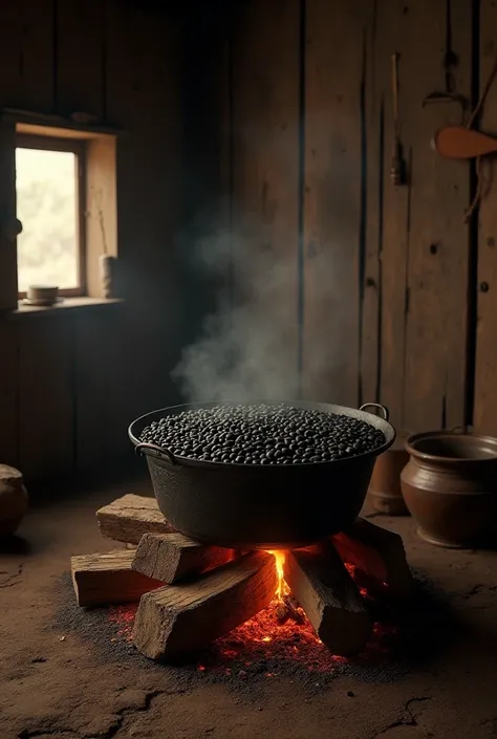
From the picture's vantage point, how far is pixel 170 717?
2.62 metres

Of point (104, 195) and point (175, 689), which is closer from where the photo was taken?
point (175, 689)

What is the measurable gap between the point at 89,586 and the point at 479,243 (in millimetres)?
2547

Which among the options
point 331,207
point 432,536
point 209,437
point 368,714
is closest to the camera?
point 368,714

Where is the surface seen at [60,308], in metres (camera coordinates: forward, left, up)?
(4.69, 1.01, 0.33)

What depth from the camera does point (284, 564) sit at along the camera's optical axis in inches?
128

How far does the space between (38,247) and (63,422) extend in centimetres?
99

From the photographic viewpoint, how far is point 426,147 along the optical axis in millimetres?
4527

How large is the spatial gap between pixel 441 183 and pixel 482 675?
255 cm

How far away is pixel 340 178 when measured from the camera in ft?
16.1

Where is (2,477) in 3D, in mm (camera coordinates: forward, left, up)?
(4008, 1128, -495)

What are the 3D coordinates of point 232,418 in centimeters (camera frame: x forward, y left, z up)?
(343, 6, -19)

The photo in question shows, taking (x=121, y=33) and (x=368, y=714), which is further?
(x=121, y=33)

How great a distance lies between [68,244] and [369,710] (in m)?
3.33

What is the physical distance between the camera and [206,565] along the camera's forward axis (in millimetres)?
3203

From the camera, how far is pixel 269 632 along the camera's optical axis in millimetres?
3123

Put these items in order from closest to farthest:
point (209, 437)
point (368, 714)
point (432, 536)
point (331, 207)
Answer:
point (368, 714), point (209, 437), point (432, 536), point (331, 207)

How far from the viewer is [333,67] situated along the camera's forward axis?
191 inches

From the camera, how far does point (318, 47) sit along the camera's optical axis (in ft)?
16.1

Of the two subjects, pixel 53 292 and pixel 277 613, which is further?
pixel 53 292

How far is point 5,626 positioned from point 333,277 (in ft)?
8.85

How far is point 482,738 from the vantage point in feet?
8.26

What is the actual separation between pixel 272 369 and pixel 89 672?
2.72m
